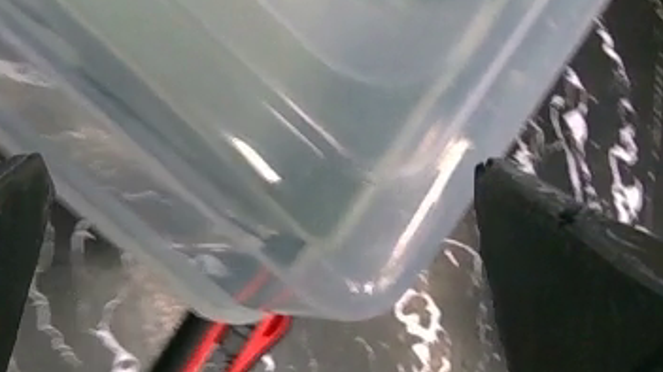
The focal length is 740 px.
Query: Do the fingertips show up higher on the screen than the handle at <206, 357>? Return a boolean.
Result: true
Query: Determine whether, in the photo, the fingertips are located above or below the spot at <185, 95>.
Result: below
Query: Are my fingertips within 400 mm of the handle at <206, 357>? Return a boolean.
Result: true
